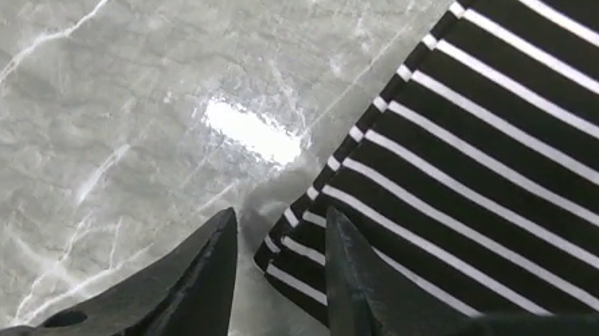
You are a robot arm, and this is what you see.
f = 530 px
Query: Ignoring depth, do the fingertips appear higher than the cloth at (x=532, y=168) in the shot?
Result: No.
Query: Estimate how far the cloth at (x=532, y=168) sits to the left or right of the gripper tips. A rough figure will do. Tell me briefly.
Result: About 66 mm to the right.
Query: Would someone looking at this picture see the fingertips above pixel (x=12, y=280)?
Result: Yes.
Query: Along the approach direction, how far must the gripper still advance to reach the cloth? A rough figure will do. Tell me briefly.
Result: 5 mm along the approach axis.
